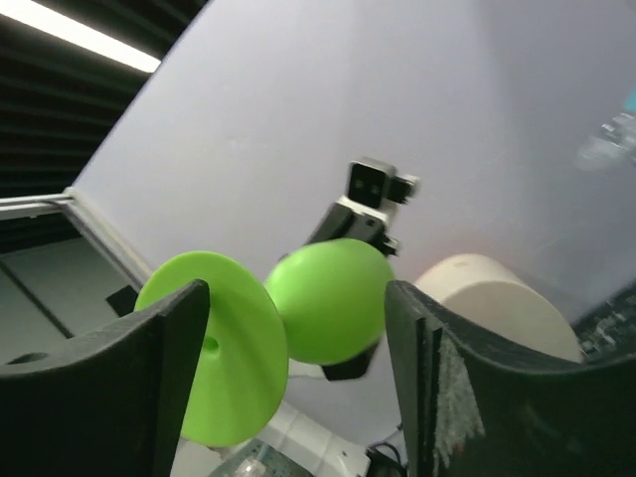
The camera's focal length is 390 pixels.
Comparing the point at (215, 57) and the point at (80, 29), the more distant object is the point at (80, 29).
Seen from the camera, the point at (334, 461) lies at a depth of 55 centimeters.
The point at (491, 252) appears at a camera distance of 76 centimeters.
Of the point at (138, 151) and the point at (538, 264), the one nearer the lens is the point at (538, 264).
